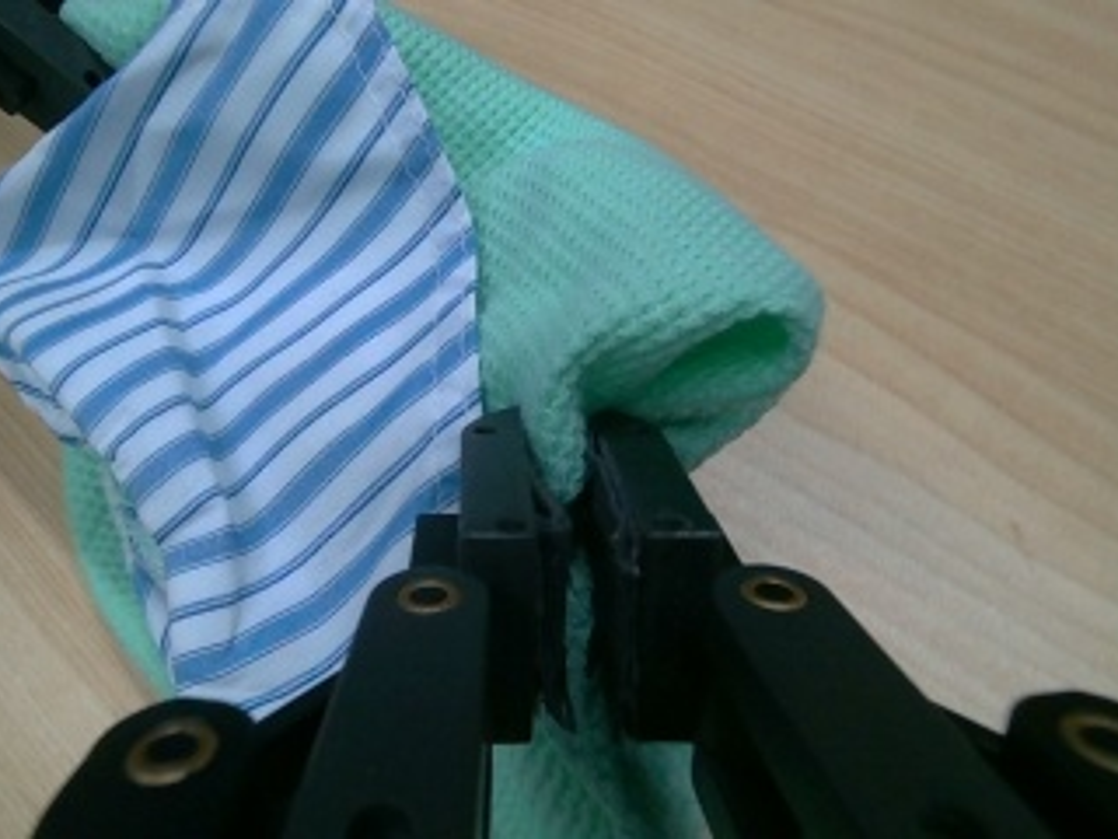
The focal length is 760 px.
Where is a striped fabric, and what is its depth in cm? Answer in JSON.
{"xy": [232, 291], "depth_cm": 15.2}
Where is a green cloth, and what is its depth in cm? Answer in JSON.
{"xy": [648, 312], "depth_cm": 8.7}
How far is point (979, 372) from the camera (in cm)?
16.5
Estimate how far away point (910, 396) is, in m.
0.16
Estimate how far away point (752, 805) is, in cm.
6.6
